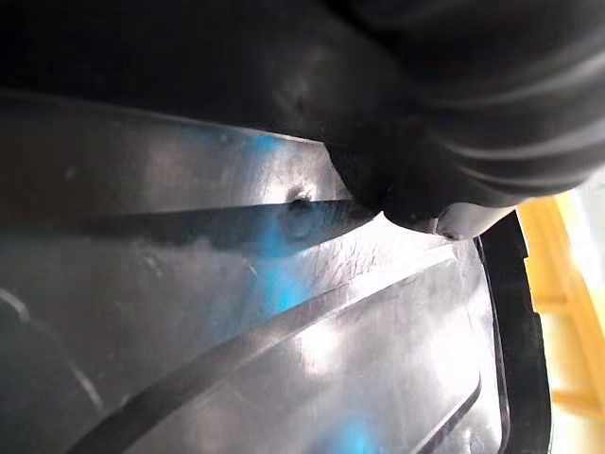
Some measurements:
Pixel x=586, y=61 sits 37 mm from the camera.
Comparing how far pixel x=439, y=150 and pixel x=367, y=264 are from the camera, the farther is pixel x=367, y=264.
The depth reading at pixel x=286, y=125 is 79 mm.
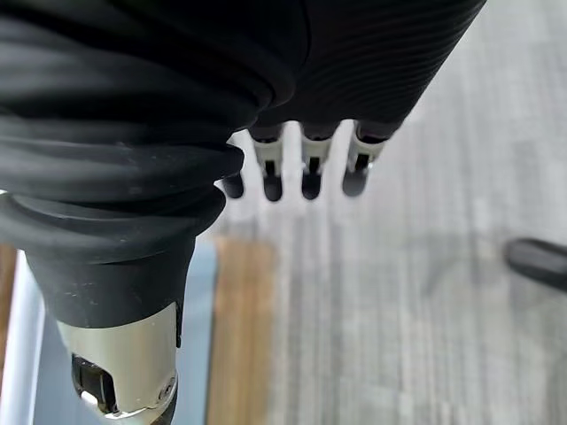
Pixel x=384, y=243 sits 559 mm from the camera.
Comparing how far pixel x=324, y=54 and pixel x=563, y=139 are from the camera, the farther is pixel x=563, y=139.
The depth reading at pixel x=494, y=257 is 472 mm.
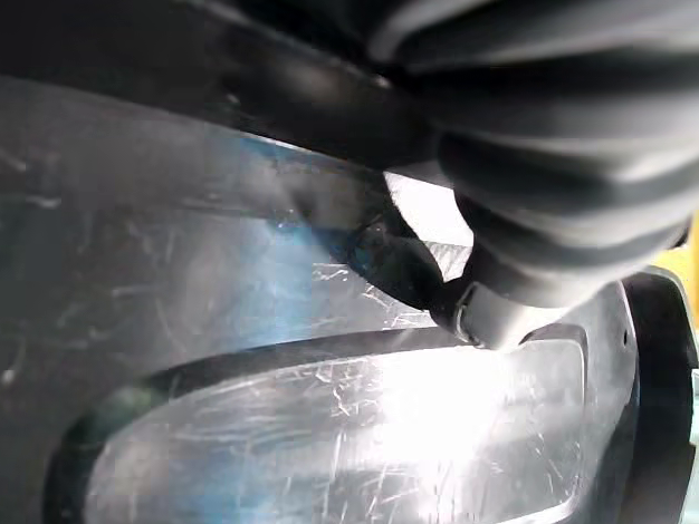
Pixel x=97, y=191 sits 78 mm from the camera.
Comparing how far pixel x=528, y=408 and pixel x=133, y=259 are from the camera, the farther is pixel x=528, y=408.
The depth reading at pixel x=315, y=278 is 95 mm.
